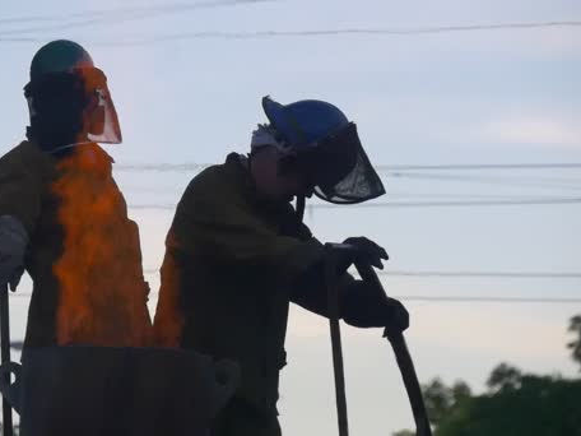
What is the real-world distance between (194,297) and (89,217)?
1.61ft

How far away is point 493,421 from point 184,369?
3913 cm

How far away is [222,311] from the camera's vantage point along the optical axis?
6.94 meters

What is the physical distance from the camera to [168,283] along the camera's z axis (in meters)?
7.06

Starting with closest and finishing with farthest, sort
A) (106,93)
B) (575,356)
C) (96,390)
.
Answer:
(96,390) < (106,93) < (575,356)

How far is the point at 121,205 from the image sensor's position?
7.35 metres

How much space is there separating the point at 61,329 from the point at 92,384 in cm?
76

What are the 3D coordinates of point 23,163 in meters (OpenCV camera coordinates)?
(-0.92, -0.19, 6.95)

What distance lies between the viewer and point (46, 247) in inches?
276

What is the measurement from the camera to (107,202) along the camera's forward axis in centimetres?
727

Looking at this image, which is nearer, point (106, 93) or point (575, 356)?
point (106, 93)

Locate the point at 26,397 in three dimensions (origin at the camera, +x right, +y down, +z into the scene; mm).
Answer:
(-826, 560, 6327)

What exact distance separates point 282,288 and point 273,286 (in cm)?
4

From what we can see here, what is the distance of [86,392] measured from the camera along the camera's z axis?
616 cm

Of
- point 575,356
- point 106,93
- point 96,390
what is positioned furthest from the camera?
point 575,356

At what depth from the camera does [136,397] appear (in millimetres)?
6196

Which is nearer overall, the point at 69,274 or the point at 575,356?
the point at 69,274

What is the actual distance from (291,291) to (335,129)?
719 mm

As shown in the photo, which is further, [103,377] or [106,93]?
[106,93]

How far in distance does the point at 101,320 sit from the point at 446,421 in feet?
134

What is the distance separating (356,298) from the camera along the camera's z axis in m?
6.92

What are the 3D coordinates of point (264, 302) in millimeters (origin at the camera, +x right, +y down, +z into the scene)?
(-90, 292, 6992)

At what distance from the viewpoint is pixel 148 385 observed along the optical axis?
20.4ft
